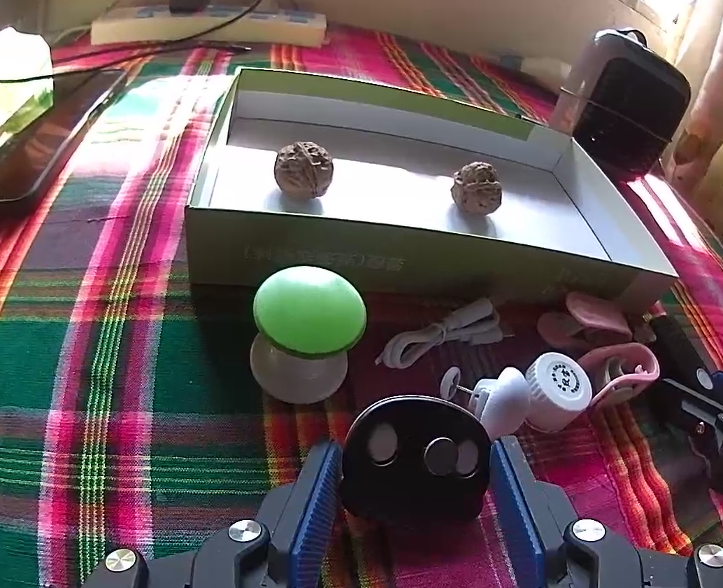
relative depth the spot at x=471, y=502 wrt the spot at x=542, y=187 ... -17.1cm.
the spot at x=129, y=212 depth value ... 17.6cm.
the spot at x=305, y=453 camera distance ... 12.5cm.
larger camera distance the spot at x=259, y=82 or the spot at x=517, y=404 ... The spot at x=259, y=82.
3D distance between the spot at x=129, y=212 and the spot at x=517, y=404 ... 18.1cm.
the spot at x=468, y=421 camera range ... 11.8cm.
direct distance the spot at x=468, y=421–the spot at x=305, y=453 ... 5.0cm.
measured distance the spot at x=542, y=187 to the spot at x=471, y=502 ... 24.0cm.
